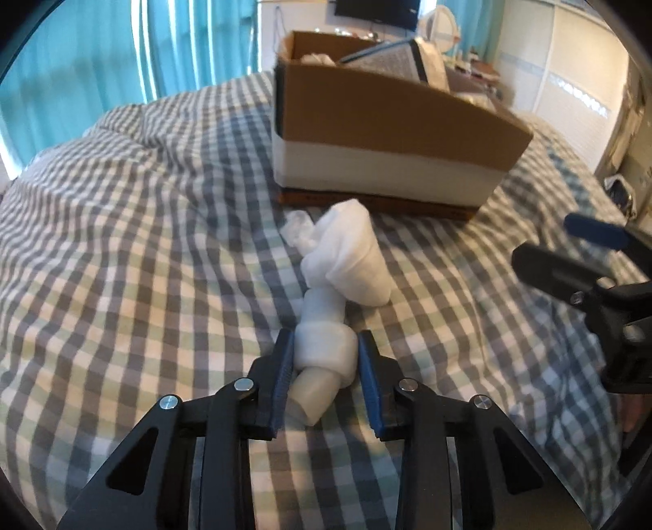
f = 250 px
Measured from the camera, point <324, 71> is 9.5 centimetres away.
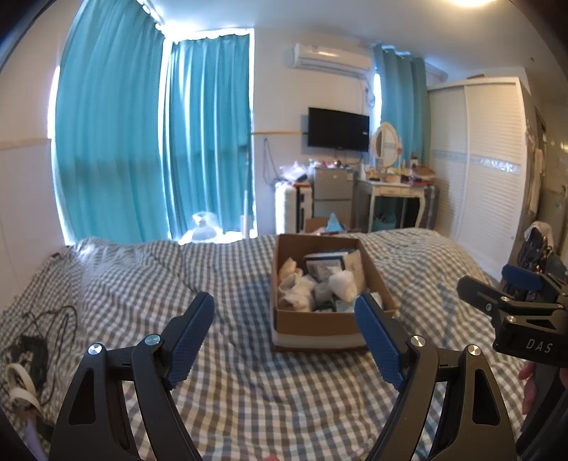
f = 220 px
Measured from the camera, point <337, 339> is 30.8 centimetres away.
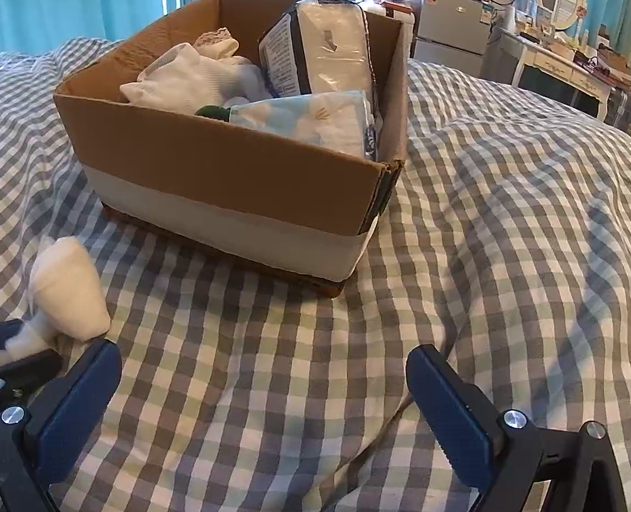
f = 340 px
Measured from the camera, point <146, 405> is 14.2 centimetres away.
